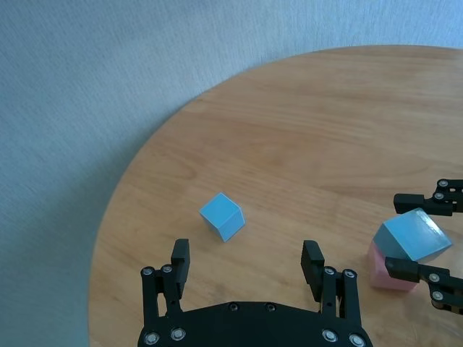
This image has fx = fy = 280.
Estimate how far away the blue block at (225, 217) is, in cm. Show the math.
Actual size ≈ 4.0 cm
Edge pixels: (210, 201), (237, 230)
Size in the image = sqrt((237 - 210)^2 + (230 - 201)^2) = 40 px
Distance from the camera = focal length * actual size / size in the image = 280 * 4.0 / 40 = 28.0 cm
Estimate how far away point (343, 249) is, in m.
0.258
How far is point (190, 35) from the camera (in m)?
0.410
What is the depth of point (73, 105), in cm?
38.1
